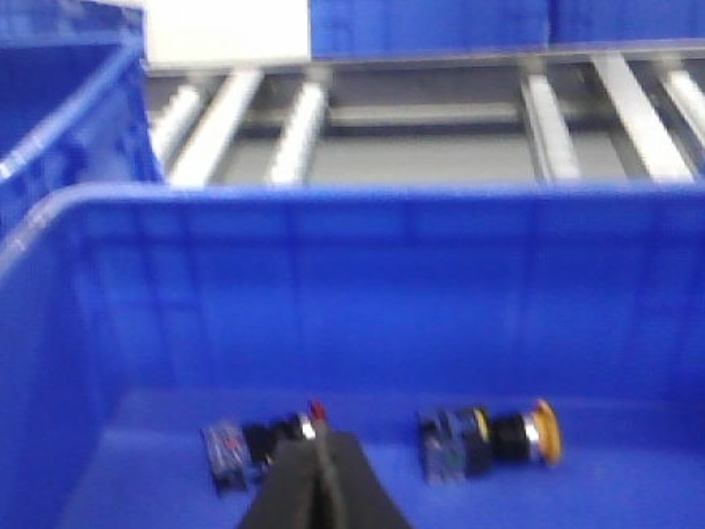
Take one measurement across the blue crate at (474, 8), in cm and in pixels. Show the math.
Real size ≈ 42.2 cm
Edge pixels: (310, 19), (547, 6)
Apparent size = √((547 - 310)² + (19 - 6)²) = 237 px
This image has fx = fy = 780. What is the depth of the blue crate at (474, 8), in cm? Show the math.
Depth = focal length × real size / apparent size = 780 × 42.2 / 237 = 138.9 cm
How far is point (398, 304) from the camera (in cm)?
48.2
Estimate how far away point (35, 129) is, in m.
0.815
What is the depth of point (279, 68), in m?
1.110
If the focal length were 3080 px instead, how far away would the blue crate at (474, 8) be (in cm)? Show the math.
Depth = focal length × real size / apparent size = 3080 × 42.2 / 237 = 548.4 cm
